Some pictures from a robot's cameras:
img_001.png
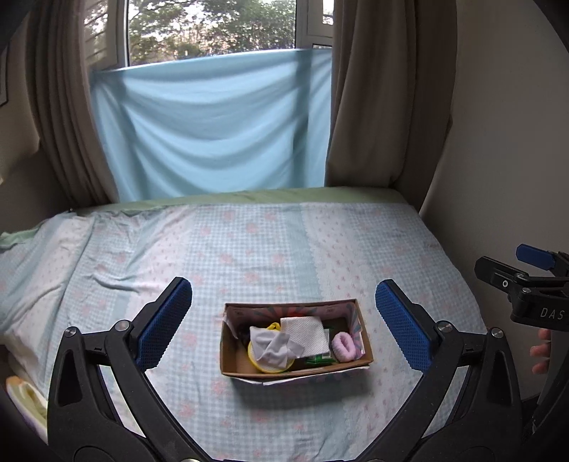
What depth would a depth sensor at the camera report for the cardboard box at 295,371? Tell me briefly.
38.0 cm from the camera.
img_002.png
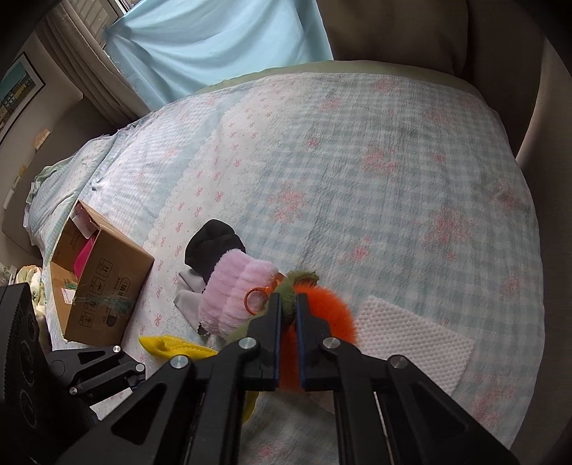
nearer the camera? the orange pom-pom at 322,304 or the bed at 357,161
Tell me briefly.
The closer one is the orange pom-pom.
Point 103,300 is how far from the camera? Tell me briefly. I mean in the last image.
I'd estimate 21.2 cm.
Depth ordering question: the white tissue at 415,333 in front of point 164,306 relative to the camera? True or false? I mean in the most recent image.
true
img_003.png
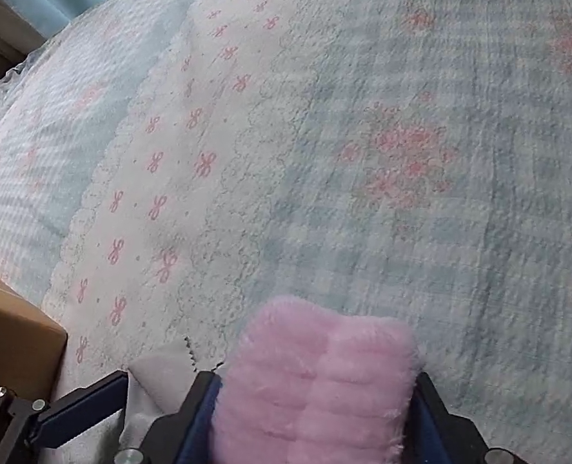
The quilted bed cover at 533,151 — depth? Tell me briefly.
Approximately 13.0 cm.
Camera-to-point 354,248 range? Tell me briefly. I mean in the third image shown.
14.8 cm, roughly.
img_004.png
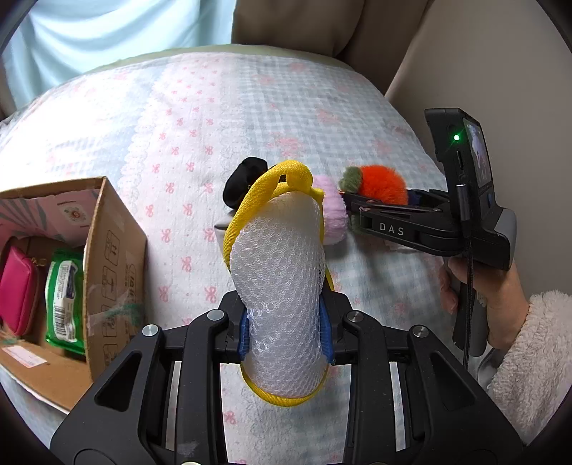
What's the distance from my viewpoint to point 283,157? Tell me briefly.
28.8 cm from the camera.
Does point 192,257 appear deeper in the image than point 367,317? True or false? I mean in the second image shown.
true
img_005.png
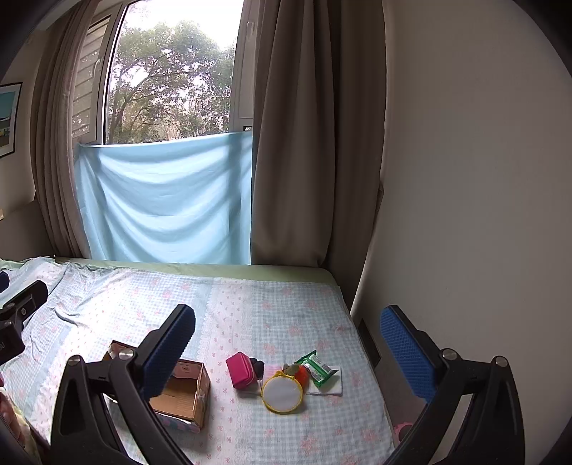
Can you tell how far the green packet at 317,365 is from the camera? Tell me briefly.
54.8 cm or so.
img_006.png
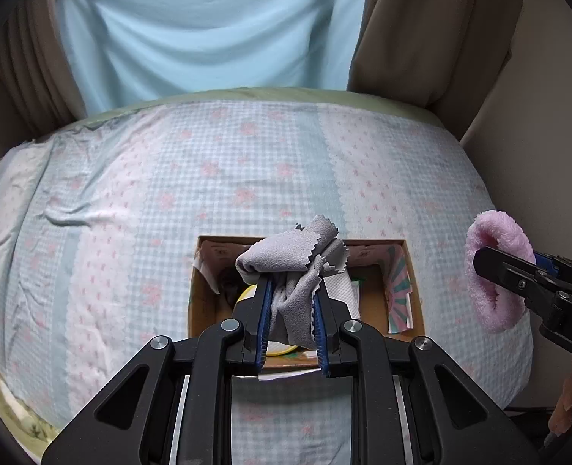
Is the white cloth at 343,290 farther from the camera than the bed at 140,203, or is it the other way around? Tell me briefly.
The bed, by depth.
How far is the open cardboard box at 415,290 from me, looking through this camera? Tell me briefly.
Somewhere near 30.4 cm.
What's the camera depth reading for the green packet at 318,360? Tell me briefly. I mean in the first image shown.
Its depth is about 43.0 cm.
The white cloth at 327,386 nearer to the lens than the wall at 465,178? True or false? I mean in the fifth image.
false
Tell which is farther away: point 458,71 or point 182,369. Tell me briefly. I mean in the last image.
point 458,71
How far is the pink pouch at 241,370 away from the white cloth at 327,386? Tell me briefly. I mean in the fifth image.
It comes to 24.6 cm.
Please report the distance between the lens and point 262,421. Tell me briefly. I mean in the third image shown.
Roughly 9.0 cm.
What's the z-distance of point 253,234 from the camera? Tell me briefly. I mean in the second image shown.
Close to 23.8 cm.
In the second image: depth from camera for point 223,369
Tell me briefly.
Depth: 6.3 cm.
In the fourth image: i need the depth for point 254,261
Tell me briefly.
Somewhere near 8.6 cm.
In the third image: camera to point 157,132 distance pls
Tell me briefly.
25.8 cm or so.
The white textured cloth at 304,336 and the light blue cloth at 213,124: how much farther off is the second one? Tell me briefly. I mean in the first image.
It's 51.1 cm deeper.
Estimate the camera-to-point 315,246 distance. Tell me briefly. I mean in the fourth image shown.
Approximately 9.4 cm.
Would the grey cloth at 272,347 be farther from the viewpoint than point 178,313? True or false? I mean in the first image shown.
true
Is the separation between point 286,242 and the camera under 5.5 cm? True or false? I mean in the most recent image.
false
